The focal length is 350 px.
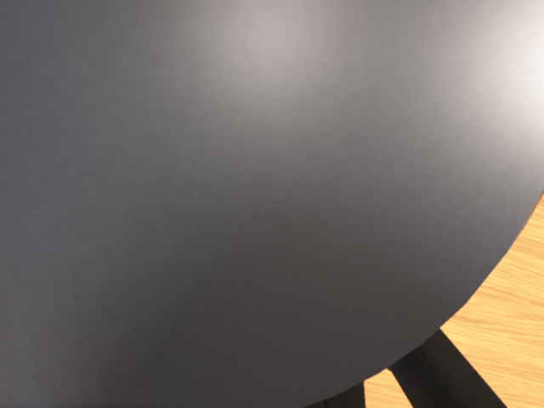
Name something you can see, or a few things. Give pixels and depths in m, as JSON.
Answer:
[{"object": "can", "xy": [252, 190], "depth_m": 0.023}]

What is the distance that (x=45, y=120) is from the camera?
0.02m

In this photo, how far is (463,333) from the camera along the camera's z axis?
20.3 centimetres

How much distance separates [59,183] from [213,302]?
1.4cm

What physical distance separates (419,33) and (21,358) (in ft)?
0.14

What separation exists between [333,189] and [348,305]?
0.45 inches

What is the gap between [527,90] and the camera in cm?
1.9

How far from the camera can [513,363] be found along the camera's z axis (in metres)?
0.22

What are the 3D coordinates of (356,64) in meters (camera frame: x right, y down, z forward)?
(0.005, -0.007, 0.019)

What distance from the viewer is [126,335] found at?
0.03 m

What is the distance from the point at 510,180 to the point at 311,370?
2.4 cm

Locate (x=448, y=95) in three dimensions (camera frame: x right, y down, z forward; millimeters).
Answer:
(10, -6, 19)

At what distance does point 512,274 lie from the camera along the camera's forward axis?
17.7 cm

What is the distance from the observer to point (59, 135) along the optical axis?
0.82 inches

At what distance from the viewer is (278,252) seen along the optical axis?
0.084 feet
